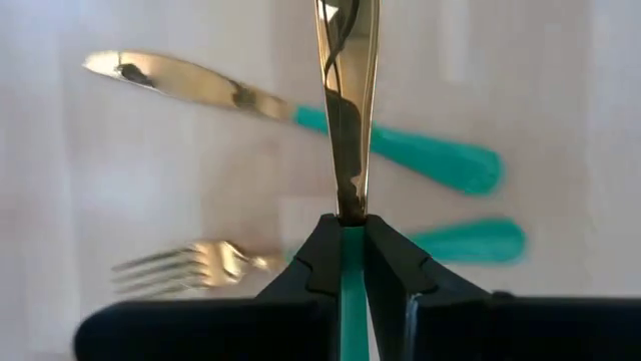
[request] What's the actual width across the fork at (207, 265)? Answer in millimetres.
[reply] 27 millimetres
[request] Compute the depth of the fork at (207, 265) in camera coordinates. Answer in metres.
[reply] 0.185 metres
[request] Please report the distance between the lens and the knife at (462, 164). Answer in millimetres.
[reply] 150 millimetres
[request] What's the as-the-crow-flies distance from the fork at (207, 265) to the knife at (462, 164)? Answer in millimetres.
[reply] 145 millimetres
